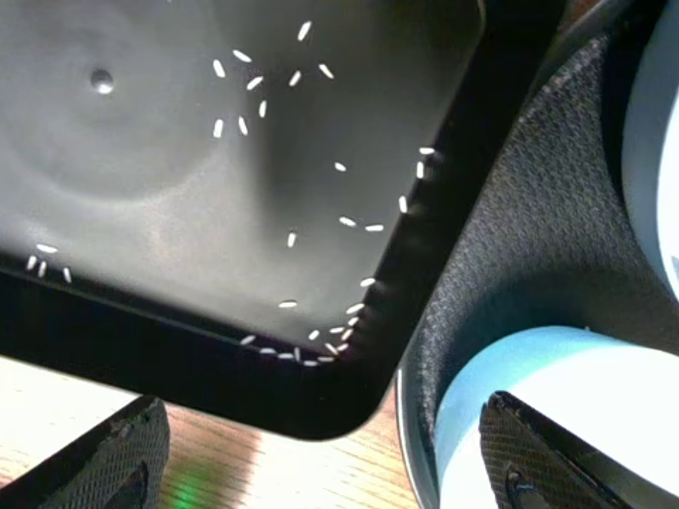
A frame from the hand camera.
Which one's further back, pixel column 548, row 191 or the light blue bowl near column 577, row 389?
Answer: pixel column 548, row 191
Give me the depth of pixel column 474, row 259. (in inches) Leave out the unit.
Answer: 8
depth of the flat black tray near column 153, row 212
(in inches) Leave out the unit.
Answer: 7
